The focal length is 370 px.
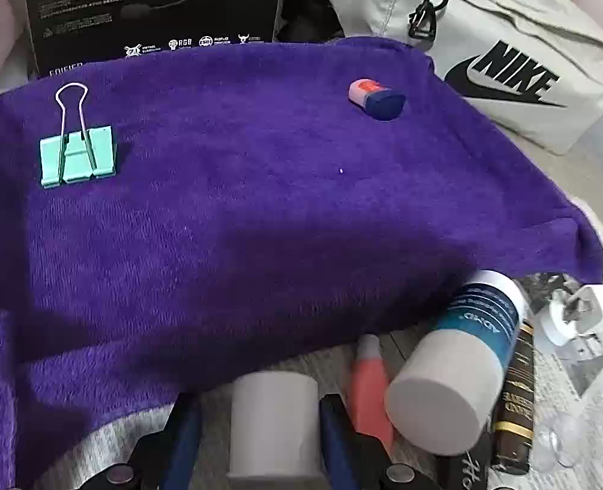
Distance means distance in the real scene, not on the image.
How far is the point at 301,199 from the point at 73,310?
0.119m

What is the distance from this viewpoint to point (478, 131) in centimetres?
24.9

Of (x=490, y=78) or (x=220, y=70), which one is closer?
(x=220, y=70)

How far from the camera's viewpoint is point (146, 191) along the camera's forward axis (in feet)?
0.558

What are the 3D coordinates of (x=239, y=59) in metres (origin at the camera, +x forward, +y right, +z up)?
(0.238, -0.039, 0.134)

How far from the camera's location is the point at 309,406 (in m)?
0.102

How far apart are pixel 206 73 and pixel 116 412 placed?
0.717 ft

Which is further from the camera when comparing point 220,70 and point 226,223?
point 220,70

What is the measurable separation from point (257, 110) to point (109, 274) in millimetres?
150

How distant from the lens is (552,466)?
0.122m

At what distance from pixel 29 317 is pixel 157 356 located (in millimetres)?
70

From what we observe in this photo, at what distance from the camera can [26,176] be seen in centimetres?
16.0

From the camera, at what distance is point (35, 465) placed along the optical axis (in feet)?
0.252

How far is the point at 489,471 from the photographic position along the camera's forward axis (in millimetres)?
118

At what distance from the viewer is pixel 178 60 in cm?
21.8

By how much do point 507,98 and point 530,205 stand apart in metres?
0.157

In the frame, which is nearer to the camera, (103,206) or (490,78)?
(103,206)

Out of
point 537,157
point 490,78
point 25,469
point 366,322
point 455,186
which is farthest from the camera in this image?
point 537,157

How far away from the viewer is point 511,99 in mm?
306

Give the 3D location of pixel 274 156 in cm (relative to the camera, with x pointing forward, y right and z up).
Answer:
(20.5, -1.4, 5.0)

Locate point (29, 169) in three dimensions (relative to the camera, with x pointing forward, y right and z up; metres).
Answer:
(0.164, -0.149, 0.051)

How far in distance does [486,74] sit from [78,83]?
1.092ft

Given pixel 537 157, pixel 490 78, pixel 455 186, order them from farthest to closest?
pixel 537 157
pixel 490 78
pixel 455 186
